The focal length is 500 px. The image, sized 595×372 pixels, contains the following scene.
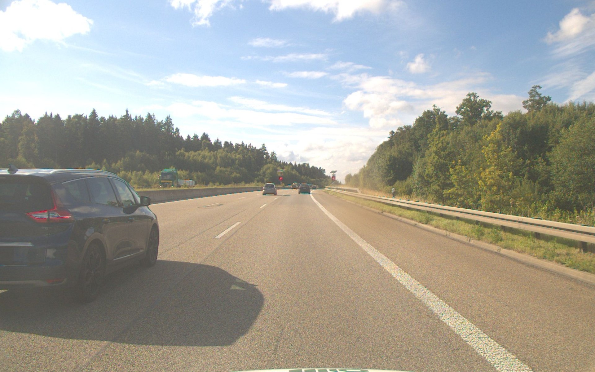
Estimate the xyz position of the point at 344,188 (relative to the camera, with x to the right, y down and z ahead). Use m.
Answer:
(5.55, 0.64, 65.77)

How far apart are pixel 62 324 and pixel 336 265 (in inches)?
203

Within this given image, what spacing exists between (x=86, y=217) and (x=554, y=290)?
653 cm

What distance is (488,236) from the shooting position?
13.7m

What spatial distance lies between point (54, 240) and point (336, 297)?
11.4 feet

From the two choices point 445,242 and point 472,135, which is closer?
point 445,242

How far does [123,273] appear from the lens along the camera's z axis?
24.2 feet

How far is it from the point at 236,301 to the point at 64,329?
2.03 m

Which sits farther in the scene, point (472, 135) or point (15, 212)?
point (472, 135)

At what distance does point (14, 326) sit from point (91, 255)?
169cm

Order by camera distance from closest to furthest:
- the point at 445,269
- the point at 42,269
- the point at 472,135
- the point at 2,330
the point at 2,330 → the point at 42,269 → the point at 445,269 → the point at 472,135

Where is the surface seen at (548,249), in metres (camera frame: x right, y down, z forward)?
(5.26, 1.35, 10.70)

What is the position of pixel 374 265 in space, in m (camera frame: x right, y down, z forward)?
(1.36, 1.48, 9.38)

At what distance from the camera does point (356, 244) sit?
12571mm

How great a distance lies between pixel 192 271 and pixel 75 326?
3.34 m

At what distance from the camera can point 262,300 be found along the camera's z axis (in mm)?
6508

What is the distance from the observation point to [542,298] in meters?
6.87

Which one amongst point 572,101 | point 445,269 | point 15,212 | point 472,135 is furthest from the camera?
point 572,101

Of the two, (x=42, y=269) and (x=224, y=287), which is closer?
(x=42, y=269)

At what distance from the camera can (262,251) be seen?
11.1 meters

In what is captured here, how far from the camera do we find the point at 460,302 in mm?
6563

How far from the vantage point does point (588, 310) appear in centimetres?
621

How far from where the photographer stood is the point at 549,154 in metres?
52.6
